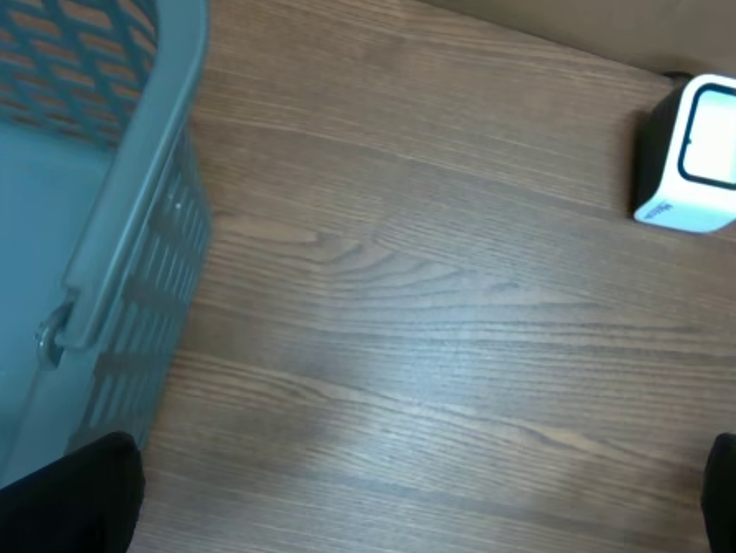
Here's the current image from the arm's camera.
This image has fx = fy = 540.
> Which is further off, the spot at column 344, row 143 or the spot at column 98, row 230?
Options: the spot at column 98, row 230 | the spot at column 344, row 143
the spot at column 344, row 143
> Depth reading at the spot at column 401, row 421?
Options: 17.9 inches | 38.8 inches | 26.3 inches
17.9 inches
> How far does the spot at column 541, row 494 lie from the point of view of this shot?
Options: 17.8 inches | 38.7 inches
17.8 inches
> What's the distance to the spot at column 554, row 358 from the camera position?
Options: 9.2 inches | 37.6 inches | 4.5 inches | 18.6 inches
18.6 inches
